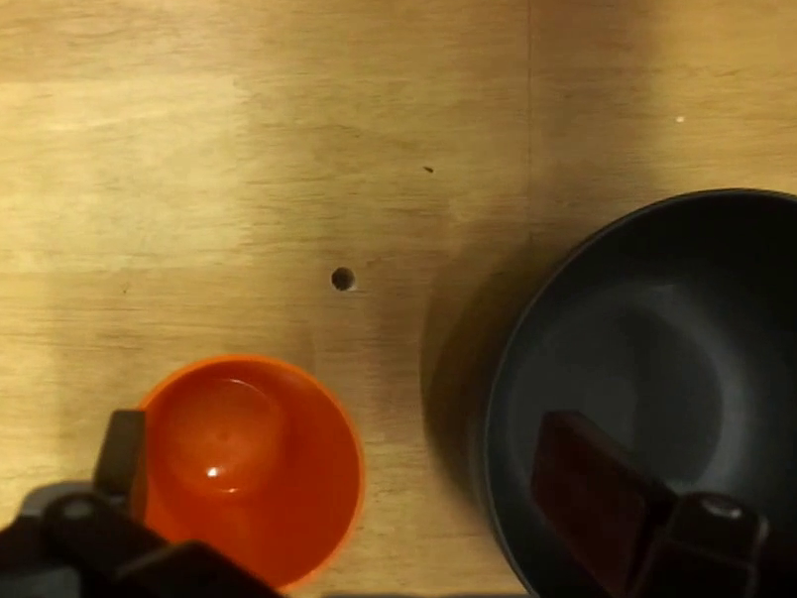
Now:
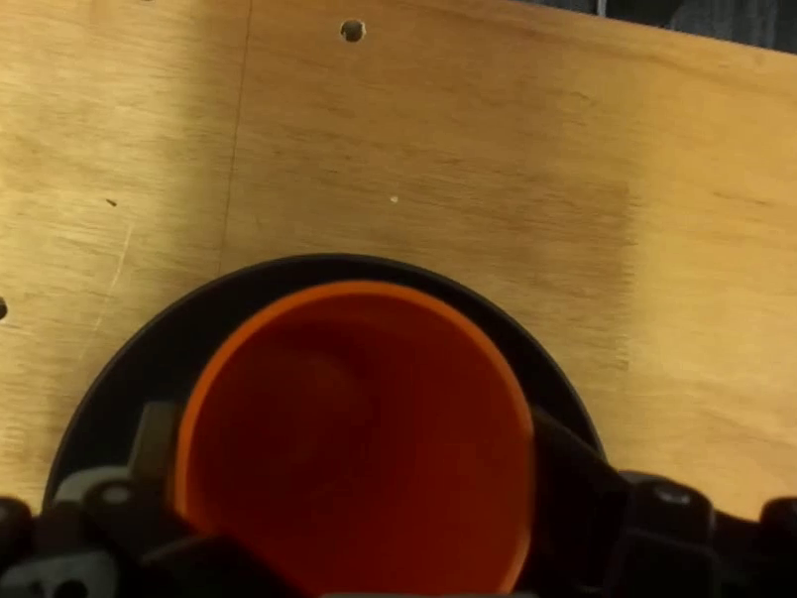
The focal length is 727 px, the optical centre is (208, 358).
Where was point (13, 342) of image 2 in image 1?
[363, 305]
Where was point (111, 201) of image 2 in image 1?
[428, 168]
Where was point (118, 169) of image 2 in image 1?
[429, 138]
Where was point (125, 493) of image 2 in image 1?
on the gripper
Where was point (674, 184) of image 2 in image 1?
out of view
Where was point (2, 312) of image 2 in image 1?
[350, 281]
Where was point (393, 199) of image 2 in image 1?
[678, 120]
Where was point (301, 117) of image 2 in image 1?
[586, 58]
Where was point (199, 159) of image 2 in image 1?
[499, 115]
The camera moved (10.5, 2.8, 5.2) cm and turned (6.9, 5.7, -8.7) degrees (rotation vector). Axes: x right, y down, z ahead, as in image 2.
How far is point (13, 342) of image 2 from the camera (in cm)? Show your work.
Same point in image 1: (363, 305)
Lens distortion: small
Without the rotation = (363, 305) rotated by (-6.9, -5.7, 8.7) degrees = (288, 411)
Shift in x = 288 − 13 = 275 px
Pixels from centre = 288 − 208 = 80 px
Depth = (focal length × move right − pixels from centre × move ahead) ÷ shift = (727 × 10.5 − 80 × 5.2) ÷ 275 = (7633.5 − 416) ÷ 275 = 7217.5 ÷ 275 = 26.2 cm
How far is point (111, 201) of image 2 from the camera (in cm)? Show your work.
Same point in image 1: (428, 168)
Lens distortion: small
Without the rotation = (428, 168) rotated by (-6.9, -5.7, 8.7) degrees = (366, 291)
Shift in x = 366 − 111 = 255 px
Pixels from centre = 366 − 208 = 158 px
Depth = (focal length × move right − pixels from centre × move ahead) ÷ shift = (727 × 10.5 − 158 × 5.2) ÷ 255 = (7633.5 − 821.6) ÷ 255 = 6811.9 ÷ 255 = 26.7 cm
